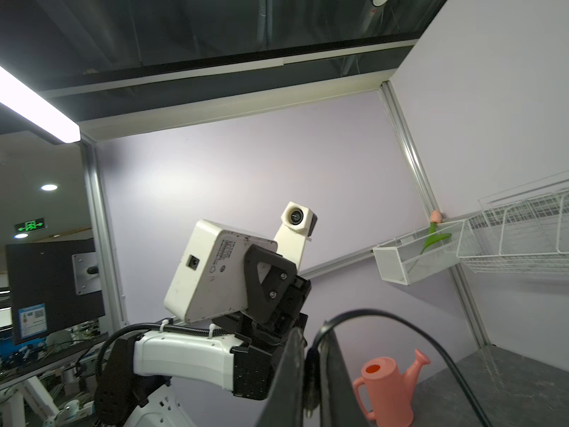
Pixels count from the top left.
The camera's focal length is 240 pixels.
depth to the point at [514, 306]	633 mm
the point at [64, 249] camera distance	764 mm
dist the point at [64, 249] to the point at [86, 367]	330 mm
foreground pick, the point at [86, 367] vs the point at [526, 129]	the point at [526, 129]
the point at [414, 157] z distance from camera	851 mm
the point at [562, 280] depth (from camera)	507 mm
distance camera to the point at [305, 148]	843 mm
